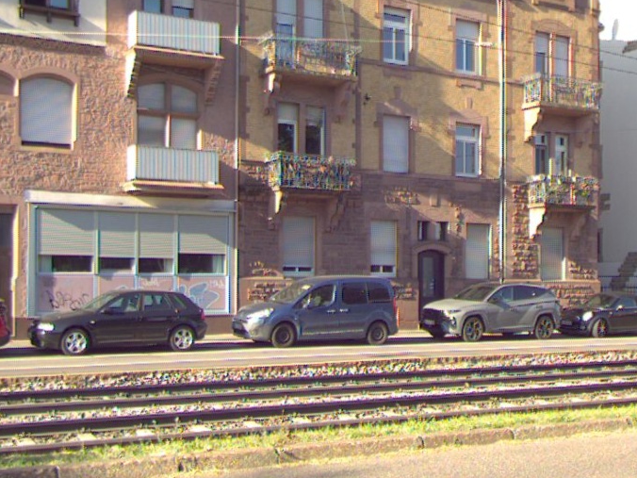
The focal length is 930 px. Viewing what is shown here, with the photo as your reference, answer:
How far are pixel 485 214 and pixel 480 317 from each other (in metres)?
6.97

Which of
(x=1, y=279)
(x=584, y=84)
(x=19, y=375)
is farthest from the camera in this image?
(x=584, y=84)

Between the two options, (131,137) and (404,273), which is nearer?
(131,137)

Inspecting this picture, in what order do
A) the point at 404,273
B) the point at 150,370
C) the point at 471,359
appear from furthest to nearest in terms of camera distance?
the point at 404,273, the point at 471,359, the point at 150,370

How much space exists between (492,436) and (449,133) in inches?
974

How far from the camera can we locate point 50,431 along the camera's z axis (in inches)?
389

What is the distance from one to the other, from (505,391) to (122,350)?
971 cm

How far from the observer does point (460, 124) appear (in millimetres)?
35316

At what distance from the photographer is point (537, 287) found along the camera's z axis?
2768cm

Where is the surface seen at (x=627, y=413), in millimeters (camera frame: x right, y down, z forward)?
(3042, 1647, 8983)

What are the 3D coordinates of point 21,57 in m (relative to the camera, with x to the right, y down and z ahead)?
(-7.95, -4.67, 25.38)

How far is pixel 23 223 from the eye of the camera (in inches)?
991

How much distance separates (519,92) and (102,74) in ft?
49.0

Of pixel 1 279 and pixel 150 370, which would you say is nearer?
pixel 150 370

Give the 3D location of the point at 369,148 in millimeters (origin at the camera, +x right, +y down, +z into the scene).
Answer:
(1685, -2832, 30395)

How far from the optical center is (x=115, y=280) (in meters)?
26.3

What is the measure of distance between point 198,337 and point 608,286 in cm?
2454

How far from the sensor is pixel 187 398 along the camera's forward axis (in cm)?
1237

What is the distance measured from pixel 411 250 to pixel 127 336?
12.2 metres

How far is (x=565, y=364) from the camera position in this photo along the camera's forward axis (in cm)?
1778

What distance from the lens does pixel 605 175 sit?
139 ft

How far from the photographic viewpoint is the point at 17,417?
9952mm

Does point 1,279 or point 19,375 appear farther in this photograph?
point 1,279
